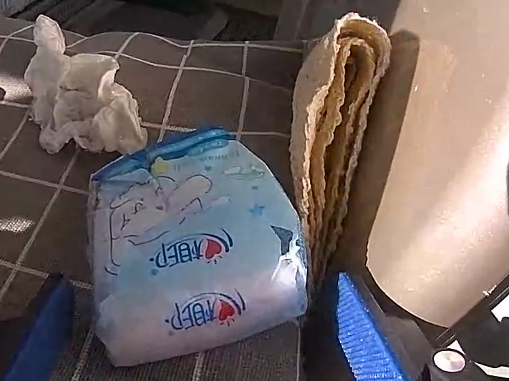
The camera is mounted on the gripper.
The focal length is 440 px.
Q: If this photo were rotated 180 degrees, would the folded crochet cloth near x=334, y=134 end up right of centre?
A) yes
B) no
A: B
Q: In normalised coordinates running from -1 at the left edge to +1 at the right edge, is the folded crochet cloth near x=334, y=134's horizontal coordinate positive or negative?
A) positive
B) negative
A: A
